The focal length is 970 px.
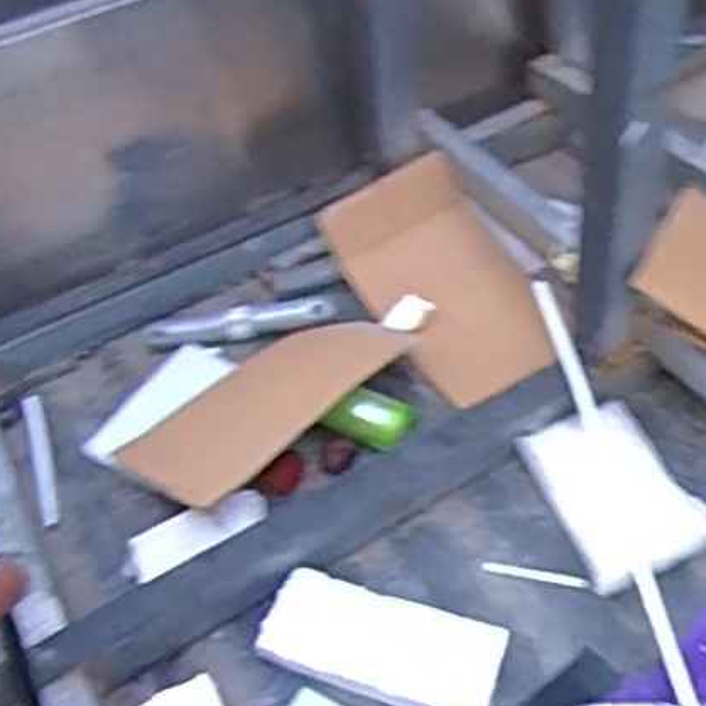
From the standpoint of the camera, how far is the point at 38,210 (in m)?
1.135

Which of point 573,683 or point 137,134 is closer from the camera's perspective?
point 573,683

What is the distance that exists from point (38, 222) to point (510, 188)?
21.45 inches

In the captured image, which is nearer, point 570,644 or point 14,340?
point 570,644

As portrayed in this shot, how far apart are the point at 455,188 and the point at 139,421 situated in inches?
17.19

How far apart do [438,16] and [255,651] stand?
826 millimetres

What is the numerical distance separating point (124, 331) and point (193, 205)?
197mm

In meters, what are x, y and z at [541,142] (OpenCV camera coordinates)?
(0.256, -0.286, 1.292)

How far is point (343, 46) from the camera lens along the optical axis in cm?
118.9

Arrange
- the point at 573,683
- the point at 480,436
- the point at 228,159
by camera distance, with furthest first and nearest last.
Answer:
the point at 228,159
the point at 480,436
the point at 573,683

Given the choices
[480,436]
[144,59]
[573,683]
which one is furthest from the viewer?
[144,59]

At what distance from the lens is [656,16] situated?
70.3cm

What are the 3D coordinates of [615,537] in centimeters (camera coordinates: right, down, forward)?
(23.1, 16.2, 85.3)

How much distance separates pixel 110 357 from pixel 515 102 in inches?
24.21

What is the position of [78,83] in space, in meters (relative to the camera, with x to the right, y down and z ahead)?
(-0.295, -0.292, 1.060)

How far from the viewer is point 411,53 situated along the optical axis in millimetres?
1155

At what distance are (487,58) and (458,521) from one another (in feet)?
2.232

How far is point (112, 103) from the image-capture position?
109.6cm

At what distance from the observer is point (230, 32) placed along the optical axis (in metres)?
1.105

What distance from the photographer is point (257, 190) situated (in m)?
1.259

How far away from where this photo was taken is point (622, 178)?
797 mm

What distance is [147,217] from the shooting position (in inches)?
45.68

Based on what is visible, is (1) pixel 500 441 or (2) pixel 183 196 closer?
(1) pixel 500 441
